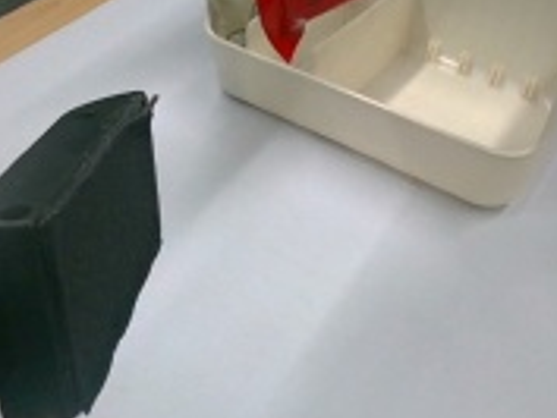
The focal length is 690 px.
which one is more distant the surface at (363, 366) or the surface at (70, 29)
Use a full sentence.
Depth comparison of the surface at (363, 366) and the surface at (70, 29): the farther is the surface at (70, 29).
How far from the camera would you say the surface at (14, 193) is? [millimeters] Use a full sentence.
In camera coordinates, the surface at (14, 193) has a depth of 80 millimeters.
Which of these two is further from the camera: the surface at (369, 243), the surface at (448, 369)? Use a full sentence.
Of the surface at (369, 243) and the surface at (448, 369), the one farther from the camera is the surface at (369, 243).
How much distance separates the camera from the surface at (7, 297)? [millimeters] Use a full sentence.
The surface at (7, 297) lies at roughly 77 millimeters from the camera.
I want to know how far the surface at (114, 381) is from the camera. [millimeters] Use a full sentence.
The camera sees the surface at (114, 381) at a depth of 319 millimeters.
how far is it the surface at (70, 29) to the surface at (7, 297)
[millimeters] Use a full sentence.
Measured point to point, the surface at (70, 29) and the surface at (7, 297) are 487 millimeters apart.
